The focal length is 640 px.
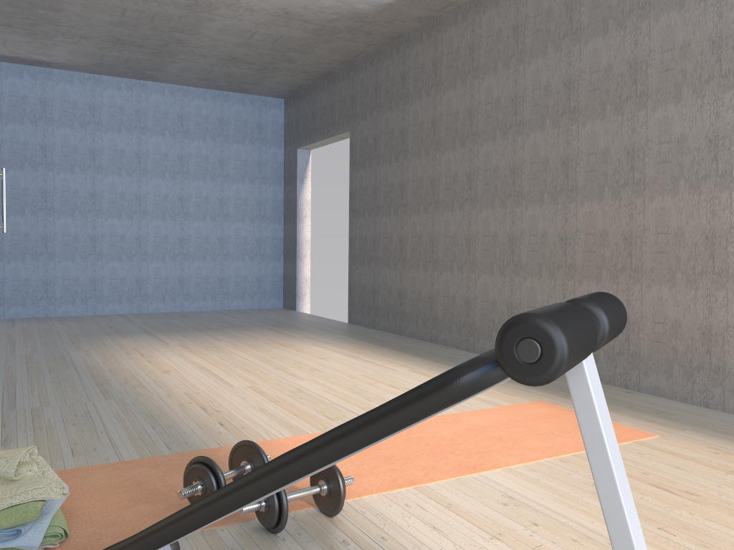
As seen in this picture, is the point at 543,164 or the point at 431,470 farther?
the point at 543,164

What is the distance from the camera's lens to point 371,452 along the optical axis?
2532 mm

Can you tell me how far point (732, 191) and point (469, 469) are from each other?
2020 millimetres

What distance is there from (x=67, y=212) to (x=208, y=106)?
6.92 ft

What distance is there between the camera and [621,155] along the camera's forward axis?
3.75 meters

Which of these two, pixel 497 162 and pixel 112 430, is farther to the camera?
pixel 497 162

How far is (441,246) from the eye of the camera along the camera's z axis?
535cm

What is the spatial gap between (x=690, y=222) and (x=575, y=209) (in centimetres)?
80

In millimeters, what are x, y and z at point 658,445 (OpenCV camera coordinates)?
(1226, 716, 2674)

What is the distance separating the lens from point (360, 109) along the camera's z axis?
6.56 m

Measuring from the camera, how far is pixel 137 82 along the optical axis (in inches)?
295

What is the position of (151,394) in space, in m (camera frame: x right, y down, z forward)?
(-1.18, 0.66, 3.47)

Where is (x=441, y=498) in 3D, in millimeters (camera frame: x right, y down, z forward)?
(243, 731, 2081)

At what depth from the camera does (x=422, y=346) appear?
5.26m

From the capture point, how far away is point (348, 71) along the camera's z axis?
6776 millimetres

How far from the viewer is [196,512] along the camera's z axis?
1.01 metres

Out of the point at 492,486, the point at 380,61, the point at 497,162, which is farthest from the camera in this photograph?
the point at 380,61

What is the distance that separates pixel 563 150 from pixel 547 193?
0.30 m

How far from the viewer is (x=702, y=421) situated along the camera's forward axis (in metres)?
3.05

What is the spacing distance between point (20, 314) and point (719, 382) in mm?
6762

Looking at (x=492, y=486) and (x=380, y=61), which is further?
(x=380, y=61)

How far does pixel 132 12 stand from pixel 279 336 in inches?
119

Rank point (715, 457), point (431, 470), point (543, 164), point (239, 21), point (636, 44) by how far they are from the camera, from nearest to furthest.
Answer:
1. point (431, 470)
2. point (715, 457)
3. point (636, 44)
4. point (543, 164)
5. point (239, 21)
